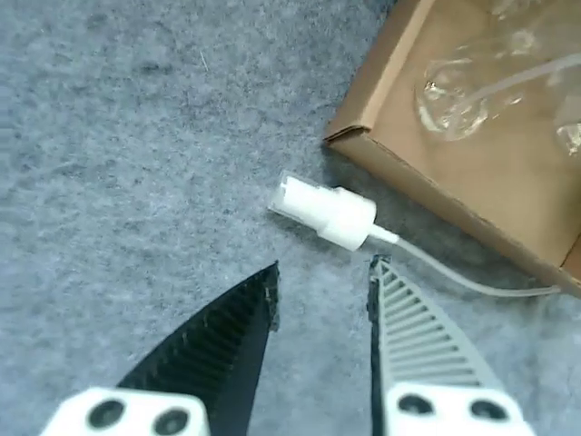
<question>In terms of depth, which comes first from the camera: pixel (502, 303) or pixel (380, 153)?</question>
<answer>pixel (380, 153)</answer>
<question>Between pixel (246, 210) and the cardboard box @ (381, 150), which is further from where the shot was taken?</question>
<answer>pixel (246, 210)</answer>
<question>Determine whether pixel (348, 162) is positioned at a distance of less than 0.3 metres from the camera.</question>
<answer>yes</answer>
